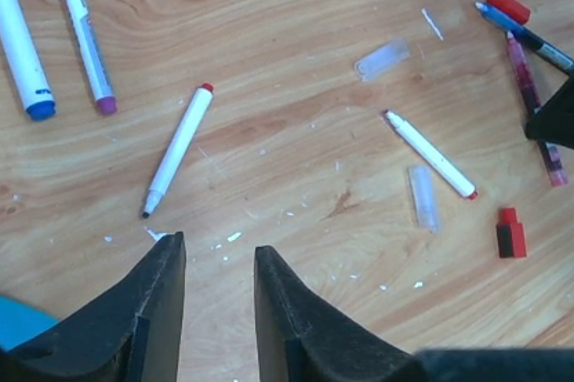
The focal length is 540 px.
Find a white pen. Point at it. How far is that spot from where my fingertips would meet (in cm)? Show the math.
Where the fingertips would meet: pixel (216, 251), depth ≈ 14.9 cm
White pen: pixel (424, 148), depth ≈ 35.2 cm
Forward = object depth - fingertip depth = 35.2 - 14.9 = 20.3 cm
Right of the fingertips ≈ 13.5 cm
Down from the fingertips ≈ -4.2 cm
Total distance = sqrt(forward^2 + right^2 + down^2) = sqrt(20.3^2 + 13.5^2 + (-4.2)^2) = 24.7 cm
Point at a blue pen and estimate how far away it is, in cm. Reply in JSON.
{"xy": [20, 48], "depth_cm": 27.4}
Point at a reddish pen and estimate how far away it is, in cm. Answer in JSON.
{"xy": [549, 152], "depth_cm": 38.8}
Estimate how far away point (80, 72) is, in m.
0.296
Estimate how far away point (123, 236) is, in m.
0.285
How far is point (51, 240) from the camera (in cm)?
27.3
